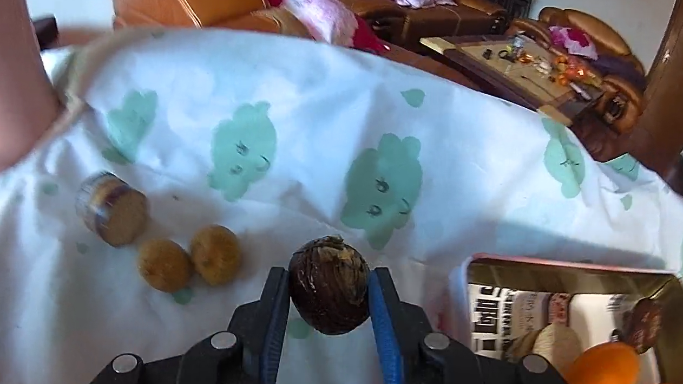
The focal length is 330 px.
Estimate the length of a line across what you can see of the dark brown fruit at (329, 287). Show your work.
Physical size: about 3.7 cm
Edges: (329, 235), (329, 335)
Apparent size = 335 - 235 = 100 px
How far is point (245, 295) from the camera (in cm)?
15.8
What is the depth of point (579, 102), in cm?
128.9
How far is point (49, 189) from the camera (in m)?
0.179
